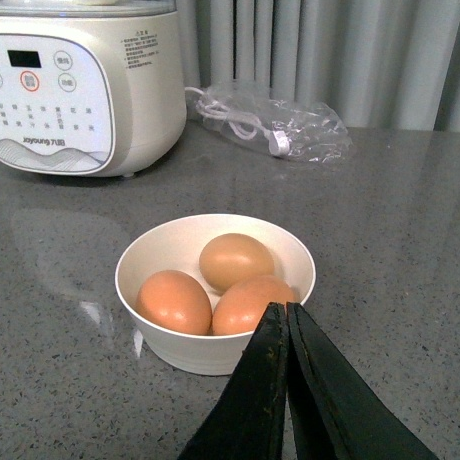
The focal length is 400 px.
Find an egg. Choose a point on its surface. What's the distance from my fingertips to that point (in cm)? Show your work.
Where the fingertips would meet: at (273, 314), depth: about 10.0 cm
Egg: at (172, 300), depth: about 22.3 cm
Forward = object depth - fingertip depth = 22.3 - 10.0 = 12.3 cm
Right of the fingertips: about -4.7 cm
Down from the fingertips: about 2.0 cm
Distance = sqrt(forward^2 + right^2 + down^2) = sqrt(12.3^2 + (-4.7)^2 + 2.0^2) = 13.3 cm
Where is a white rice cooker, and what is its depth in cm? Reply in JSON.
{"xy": [72, 64], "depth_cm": 35.1}
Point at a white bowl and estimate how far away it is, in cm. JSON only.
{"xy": [169, 247], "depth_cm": 28.0}
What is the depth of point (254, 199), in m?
0.417
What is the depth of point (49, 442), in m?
0.195
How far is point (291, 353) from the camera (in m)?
0.084
